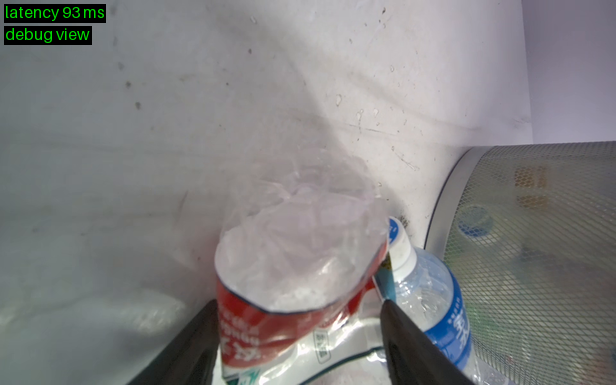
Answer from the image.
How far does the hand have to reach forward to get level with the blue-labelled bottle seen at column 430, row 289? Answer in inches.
~1.1 inches
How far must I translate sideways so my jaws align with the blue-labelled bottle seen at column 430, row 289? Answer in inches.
3.0 inches right
